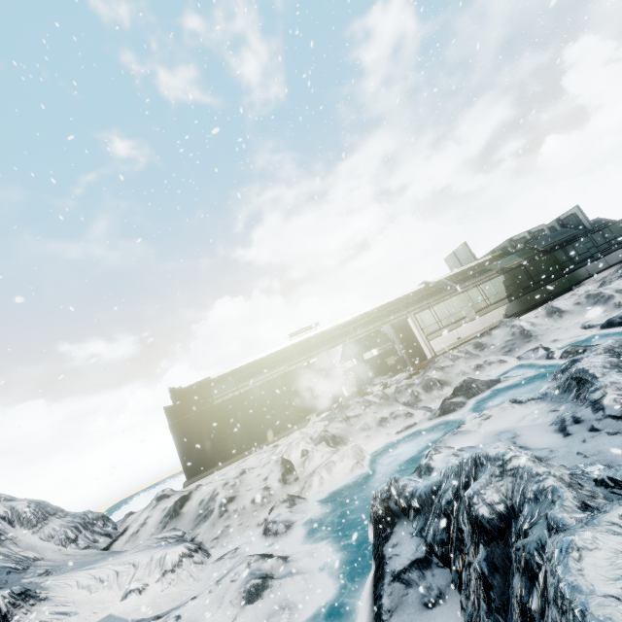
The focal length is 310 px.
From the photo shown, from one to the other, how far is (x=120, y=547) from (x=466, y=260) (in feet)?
95.9

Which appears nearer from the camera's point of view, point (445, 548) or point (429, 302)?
point (445, 548)

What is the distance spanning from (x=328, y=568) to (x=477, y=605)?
3089 millimetres

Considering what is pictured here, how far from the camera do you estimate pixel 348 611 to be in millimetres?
4238

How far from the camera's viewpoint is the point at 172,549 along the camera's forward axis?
7309 mm

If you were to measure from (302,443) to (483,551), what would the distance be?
348 inches

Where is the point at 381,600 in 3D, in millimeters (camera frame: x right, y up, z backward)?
(822, -3372, -3627)

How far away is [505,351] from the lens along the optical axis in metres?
14.0

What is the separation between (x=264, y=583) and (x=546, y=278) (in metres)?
22.8

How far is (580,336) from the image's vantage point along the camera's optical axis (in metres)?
11.7

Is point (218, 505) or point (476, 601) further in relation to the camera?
point (218, 505)

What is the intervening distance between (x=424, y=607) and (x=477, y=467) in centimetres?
156

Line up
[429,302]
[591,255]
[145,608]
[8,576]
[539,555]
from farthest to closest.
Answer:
[591,255] → [429,302] → [8,576] → [145,608] → [539,555]

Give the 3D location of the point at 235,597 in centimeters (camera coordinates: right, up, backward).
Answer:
(-121, -461, -500)

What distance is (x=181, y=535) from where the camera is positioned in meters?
8.91

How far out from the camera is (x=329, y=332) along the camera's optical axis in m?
19.8

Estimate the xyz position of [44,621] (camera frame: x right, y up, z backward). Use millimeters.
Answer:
(-5227, -6084, -6094)

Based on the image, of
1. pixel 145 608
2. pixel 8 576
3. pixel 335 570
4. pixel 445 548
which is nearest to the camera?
pixel 445 548

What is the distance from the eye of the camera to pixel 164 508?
10.7 meters

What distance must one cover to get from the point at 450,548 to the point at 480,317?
57.3 feet

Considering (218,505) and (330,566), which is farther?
(218,505)

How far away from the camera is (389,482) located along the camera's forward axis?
5141mm

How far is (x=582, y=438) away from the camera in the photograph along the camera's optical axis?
16.3 feet
